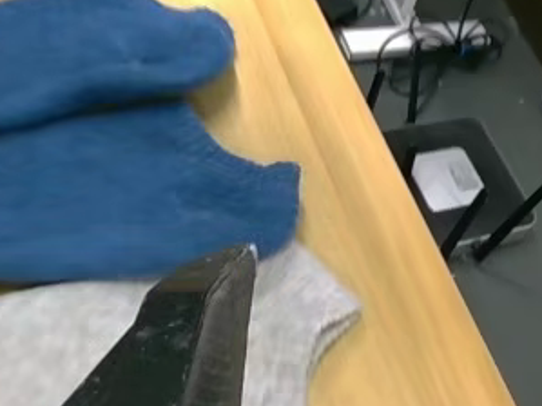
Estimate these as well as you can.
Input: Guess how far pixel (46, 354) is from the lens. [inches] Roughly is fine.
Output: 10
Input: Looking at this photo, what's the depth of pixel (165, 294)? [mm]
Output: 80
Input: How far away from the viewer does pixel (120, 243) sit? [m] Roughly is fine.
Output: 0.28
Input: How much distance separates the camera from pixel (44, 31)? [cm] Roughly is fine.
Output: 35
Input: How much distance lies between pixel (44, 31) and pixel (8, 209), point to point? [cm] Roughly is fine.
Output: 10
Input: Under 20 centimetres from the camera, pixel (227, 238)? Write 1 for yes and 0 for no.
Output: 0
